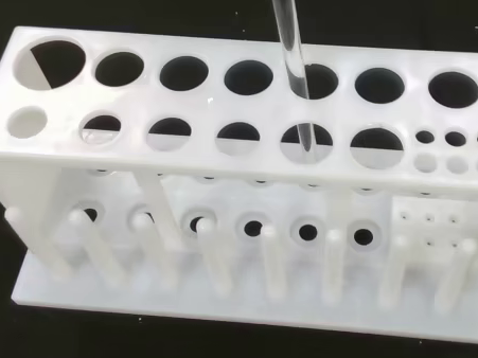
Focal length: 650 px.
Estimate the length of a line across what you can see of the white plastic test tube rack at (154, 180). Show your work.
Actual span ≈ 13.1 cm
Edge pixels: (238, 320), (255, 41)
Span in the image = √((255 - 238)² + (320 - 41)²) = 280 px
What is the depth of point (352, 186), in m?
0.255
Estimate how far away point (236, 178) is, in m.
0.257
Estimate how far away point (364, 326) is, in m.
0.306
